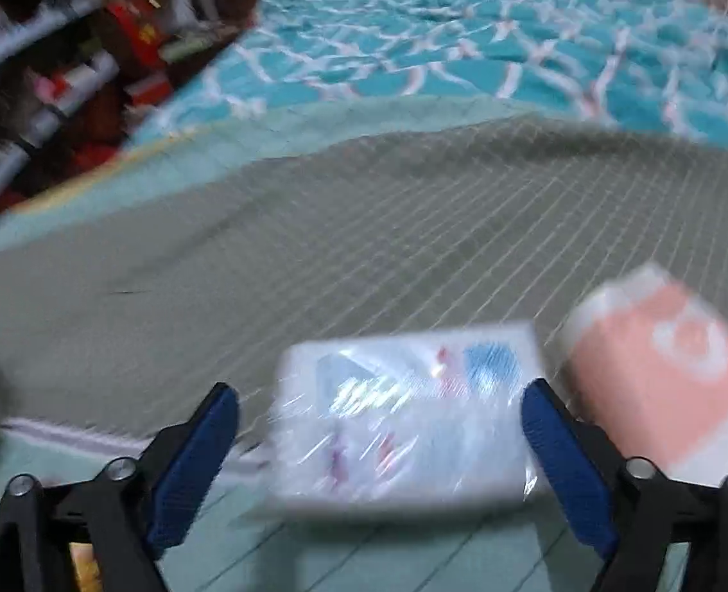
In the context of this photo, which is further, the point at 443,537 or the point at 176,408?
the point at 176,408

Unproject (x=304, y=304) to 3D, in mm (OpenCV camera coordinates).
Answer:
(-32, 4, 212)

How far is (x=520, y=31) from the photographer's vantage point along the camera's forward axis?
453 mm

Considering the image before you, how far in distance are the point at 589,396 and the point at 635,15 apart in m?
0.91

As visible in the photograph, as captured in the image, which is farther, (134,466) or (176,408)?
(176,408)

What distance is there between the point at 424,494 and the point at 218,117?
42.9cm

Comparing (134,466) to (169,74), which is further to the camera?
(169,74)

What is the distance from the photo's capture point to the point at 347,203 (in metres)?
0.26

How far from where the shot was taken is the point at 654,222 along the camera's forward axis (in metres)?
0.19

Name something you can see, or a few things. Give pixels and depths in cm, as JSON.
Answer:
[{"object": "white plastic-wrapped packet", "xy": [405, 421], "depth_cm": 11.8}]

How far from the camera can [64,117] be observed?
108.3cm

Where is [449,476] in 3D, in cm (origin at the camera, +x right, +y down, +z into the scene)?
(2.4, 5.3, 10.5)

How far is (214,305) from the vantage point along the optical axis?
0.22 m

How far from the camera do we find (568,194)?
224 mm

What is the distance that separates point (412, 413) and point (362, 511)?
34 millimetres

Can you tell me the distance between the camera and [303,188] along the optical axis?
0.28 m

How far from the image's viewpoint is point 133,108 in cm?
143.2

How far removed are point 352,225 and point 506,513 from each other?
186mm
